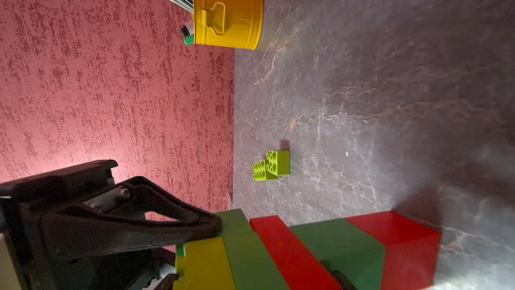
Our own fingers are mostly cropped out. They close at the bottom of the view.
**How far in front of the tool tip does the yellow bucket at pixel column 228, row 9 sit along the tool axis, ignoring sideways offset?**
34.1 centimeters

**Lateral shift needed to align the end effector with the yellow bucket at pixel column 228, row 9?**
4.0 centimeters left

